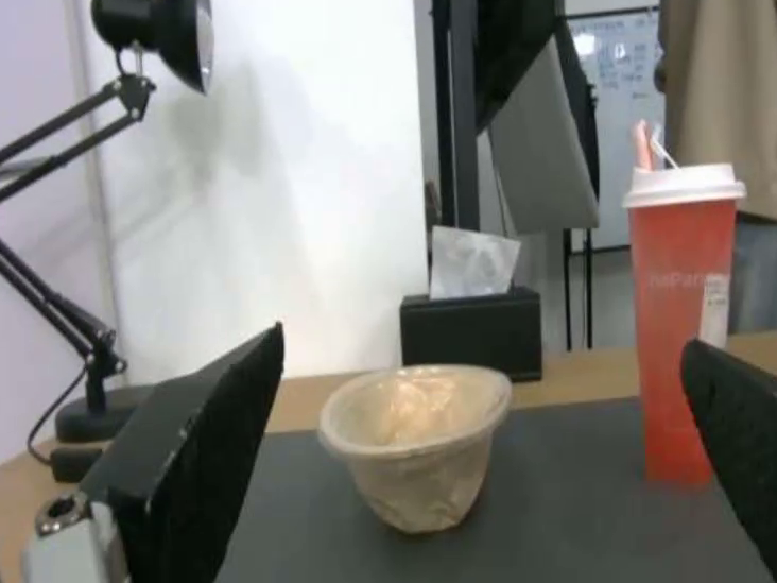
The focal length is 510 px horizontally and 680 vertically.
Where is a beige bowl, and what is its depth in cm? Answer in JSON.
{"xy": [429, 479], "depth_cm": 34.6}
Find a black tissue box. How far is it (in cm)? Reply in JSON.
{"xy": [493, 330], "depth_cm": 70.8}
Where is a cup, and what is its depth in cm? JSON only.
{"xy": [680, 208], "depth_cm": 37.5}
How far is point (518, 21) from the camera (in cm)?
83.3
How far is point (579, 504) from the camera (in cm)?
40.9
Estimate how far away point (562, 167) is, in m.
1.776
